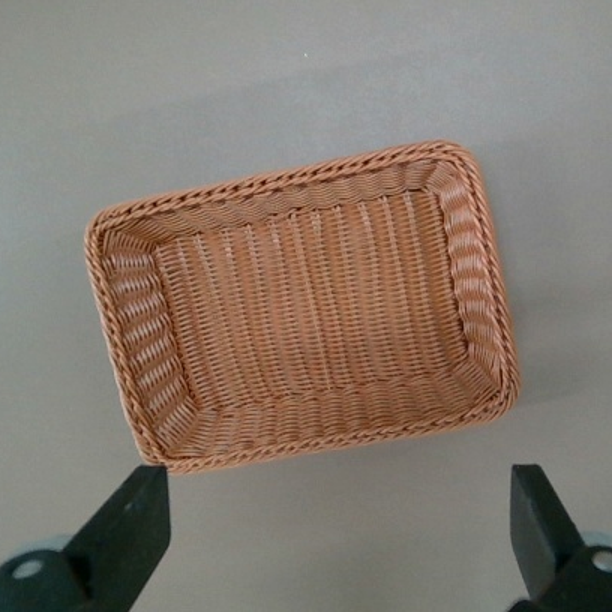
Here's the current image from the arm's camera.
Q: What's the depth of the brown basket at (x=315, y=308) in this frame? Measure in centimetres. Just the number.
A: 54.7
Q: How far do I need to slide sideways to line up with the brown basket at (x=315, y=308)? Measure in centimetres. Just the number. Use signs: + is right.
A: -4.9
